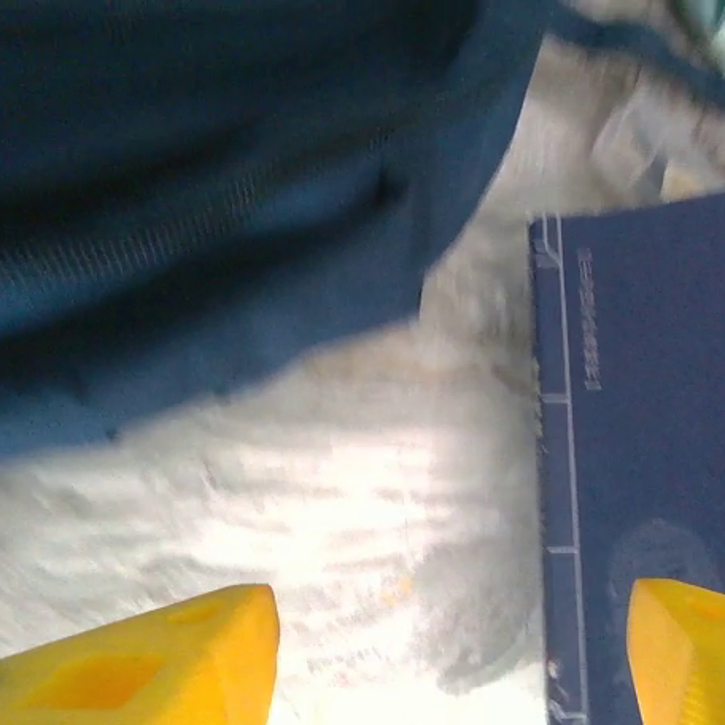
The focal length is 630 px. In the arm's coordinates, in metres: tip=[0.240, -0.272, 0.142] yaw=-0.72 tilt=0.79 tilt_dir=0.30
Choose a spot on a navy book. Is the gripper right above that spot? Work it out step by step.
Navy book: at (705, 477)
Where the gripper would land: (266, 553)
Gap right in the image ≈ 0.106 m
Gap up in the image ≈ 0.024 m
Image right, in the arm's axes = (cos(yaw), sin(yaw)) = (cos(-0.72), sin(-0.72)) = (0.752, -0.659)
Image up, in the arm's axes = (-sin(yaw), cos(yaw)) = (0.659, 0.752)
Move = gap right × image right + gap up × image up = 0.106 × (0.752, -0.659) + 0.024 × (0.659, 0.752) = (0.096, -0.052) m
Goal = tip + move = (0.240, -0.272) + (0.096, -0.052) = (0.336, -0.324) m
Distance to move = √(0.096² + (-0.052)²) = 0.109 m
Lined up (within 0.02 m)? 0.109 ≥ 0.02, so no
